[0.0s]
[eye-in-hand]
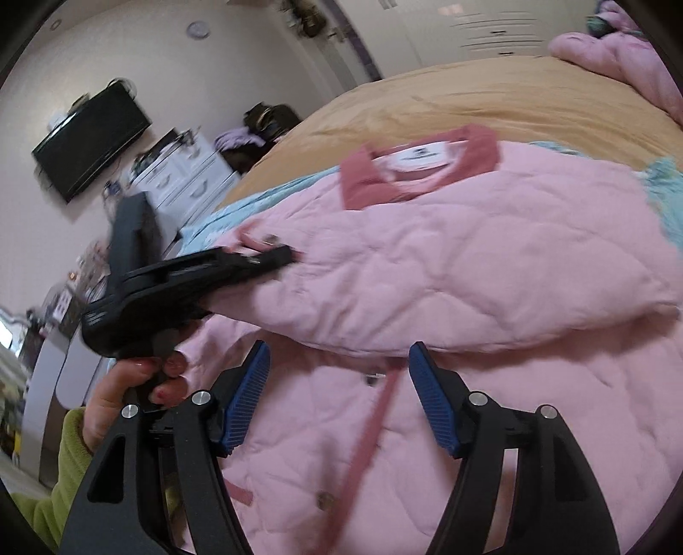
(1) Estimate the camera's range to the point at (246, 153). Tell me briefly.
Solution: Its depth is about 58.3 inches.
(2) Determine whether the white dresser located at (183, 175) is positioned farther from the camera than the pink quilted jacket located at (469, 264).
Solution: Yes.
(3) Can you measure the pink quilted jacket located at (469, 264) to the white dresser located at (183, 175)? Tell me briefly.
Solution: It's about 62.3 inches.
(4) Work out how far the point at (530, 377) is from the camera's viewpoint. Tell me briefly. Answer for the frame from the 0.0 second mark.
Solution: It's roughly 4.9 inches from the lens.
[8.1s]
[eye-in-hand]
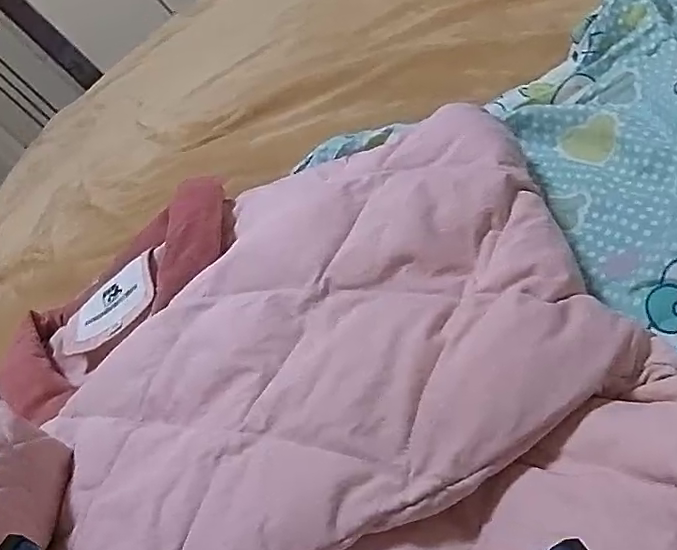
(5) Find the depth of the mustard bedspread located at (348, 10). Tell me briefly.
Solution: It's roughly 26.7 inches from the lens.
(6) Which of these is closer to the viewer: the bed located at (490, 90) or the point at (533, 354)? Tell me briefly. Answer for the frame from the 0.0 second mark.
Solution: Closer: the point at (533, 354)
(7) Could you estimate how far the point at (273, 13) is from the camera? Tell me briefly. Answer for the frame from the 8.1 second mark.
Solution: Depth: 34.2 inches.
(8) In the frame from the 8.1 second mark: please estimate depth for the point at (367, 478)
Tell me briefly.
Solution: The camera is 7.6 inches from the point at (367, 478).
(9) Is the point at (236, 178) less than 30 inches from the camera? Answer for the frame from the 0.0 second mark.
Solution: No.
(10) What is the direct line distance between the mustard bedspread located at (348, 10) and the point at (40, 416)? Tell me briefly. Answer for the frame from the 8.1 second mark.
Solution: Looks like 21.6 inches.
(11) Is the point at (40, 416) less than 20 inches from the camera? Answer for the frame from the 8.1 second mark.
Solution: Yes.
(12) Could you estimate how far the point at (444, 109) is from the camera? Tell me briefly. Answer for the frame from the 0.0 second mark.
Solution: 19.3 inches or so.
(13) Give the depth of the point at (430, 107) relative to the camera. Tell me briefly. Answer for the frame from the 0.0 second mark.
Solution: It's about 21.0 inches away.
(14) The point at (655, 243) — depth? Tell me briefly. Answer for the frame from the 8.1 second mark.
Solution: 9.4 inches.
